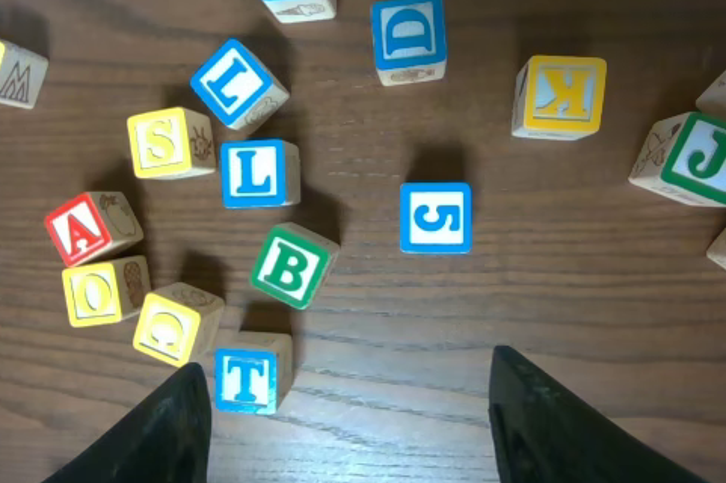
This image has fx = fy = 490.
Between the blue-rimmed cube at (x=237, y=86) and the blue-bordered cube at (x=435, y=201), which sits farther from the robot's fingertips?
the blue-rimmed cube
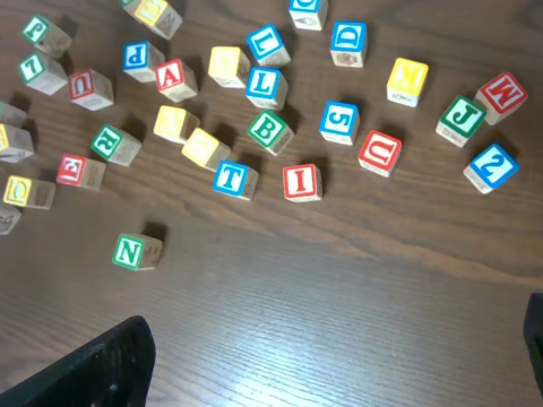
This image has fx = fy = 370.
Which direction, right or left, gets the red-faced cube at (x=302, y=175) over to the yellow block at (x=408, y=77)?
right
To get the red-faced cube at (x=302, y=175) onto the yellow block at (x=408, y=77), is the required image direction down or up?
up
